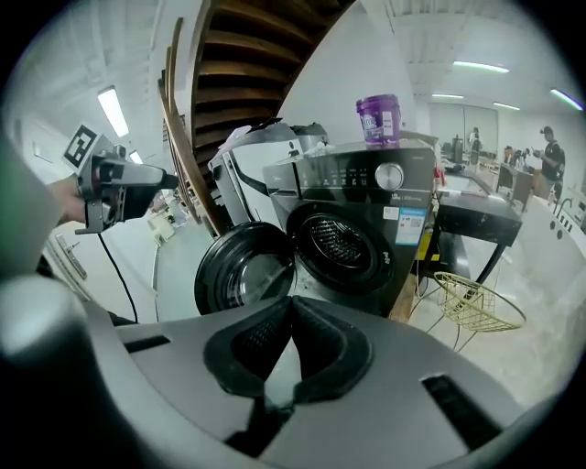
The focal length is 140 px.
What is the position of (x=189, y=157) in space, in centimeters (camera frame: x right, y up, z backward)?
(-120.3, 85.5, -125.3)

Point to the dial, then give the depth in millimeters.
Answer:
(390,175), 257 millimeters

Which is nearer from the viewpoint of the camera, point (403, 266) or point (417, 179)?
point (417, 179)

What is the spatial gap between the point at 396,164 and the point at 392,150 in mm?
32

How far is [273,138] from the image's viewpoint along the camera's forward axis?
746 mm

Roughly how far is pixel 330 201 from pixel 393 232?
20.1cm

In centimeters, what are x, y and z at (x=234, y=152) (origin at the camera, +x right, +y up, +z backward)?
(-36.8, 49.4, -75.9)

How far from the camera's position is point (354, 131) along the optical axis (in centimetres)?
127.0

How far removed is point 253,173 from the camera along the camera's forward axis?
2.627ft

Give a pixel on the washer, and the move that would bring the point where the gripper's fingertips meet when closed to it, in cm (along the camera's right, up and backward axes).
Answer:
[362, 229], offset (21.6, 5.9, -29.0)

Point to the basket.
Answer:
[476,303]

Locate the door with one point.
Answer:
(245, 271)

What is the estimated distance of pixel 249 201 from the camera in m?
0.931

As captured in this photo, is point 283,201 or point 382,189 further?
point 283,201

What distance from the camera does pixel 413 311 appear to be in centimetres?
63.5

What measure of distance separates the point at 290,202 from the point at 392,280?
0.489 m

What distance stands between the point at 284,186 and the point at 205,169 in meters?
1.747

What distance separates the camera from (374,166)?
11.12 inches

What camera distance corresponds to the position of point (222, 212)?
1.810m

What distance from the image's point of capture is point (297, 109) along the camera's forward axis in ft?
4.746

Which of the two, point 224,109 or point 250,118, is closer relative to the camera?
point 224,109
